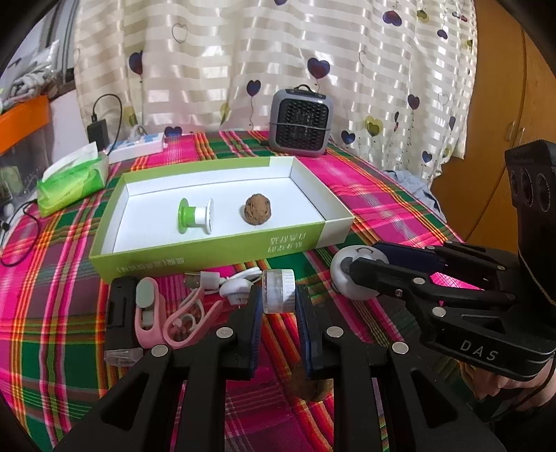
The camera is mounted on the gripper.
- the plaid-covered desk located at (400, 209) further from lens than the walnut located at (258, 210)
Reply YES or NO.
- YES
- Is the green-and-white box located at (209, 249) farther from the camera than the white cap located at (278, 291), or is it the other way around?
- The green-and-white box
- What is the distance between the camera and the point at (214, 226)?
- Approx. 0.214 m
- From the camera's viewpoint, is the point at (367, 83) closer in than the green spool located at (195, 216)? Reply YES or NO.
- NO
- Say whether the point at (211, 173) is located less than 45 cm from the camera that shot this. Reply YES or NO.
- YES
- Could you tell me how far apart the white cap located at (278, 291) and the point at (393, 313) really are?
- Approx. 0.118 m
